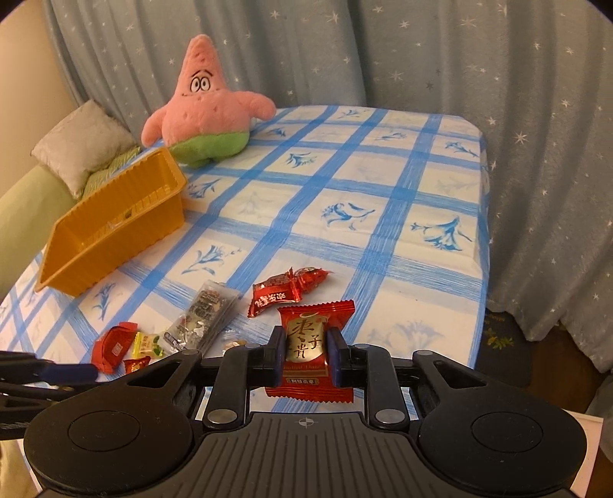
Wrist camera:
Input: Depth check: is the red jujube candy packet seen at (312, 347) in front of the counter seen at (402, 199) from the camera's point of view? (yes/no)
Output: Yes
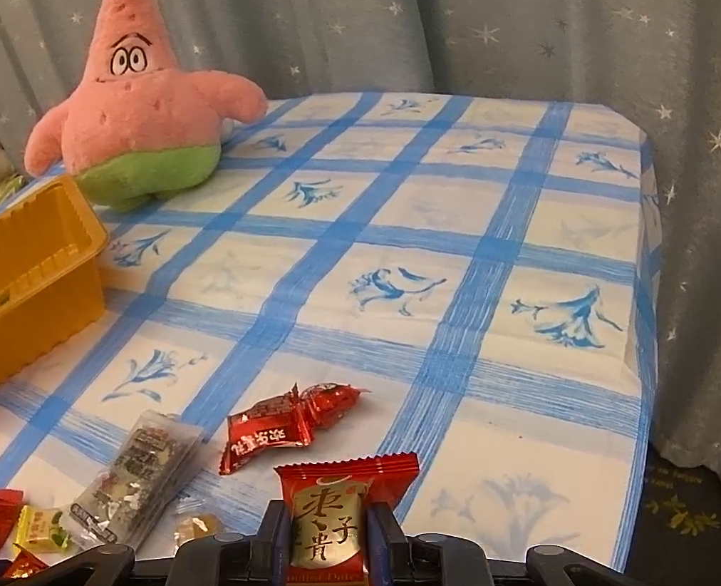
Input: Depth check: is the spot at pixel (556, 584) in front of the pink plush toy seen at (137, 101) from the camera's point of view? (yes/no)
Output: Yes
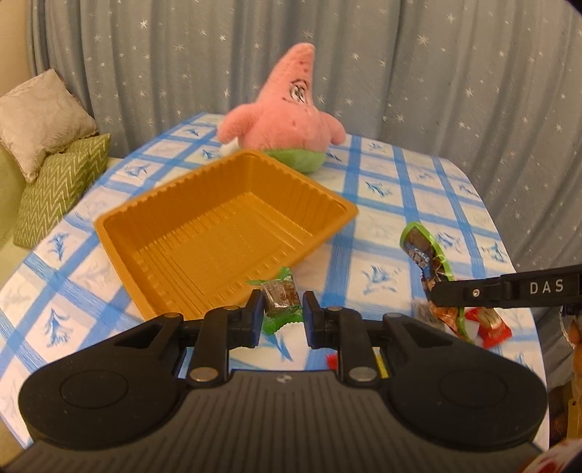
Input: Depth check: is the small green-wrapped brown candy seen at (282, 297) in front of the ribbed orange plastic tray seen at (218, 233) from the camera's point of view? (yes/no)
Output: Yes
